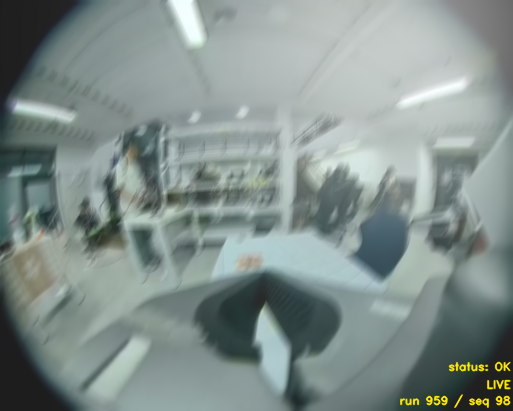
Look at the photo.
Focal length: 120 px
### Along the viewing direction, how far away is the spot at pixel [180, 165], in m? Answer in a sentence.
The spot at pixel [180, 165] sits about 1.97 m away.

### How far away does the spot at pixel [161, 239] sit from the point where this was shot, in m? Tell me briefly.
Approximately 0.90 m.

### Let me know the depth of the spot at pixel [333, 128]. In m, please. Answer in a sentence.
The depth is 3.50 m.

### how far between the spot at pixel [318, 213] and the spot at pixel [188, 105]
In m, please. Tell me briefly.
About 3.20 m, straight-line.

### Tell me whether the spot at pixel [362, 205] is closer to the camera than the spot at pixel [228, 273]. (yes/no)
no

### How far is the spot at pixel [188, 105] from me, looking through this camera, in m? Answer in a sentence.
It's about 1.77 m away.

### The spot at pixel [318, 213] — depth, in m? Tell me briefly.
1.74 m, roughly.

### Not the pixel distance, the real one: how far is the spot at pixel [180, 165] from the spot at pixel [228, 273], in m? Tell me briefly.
Roughly 2.31 m.

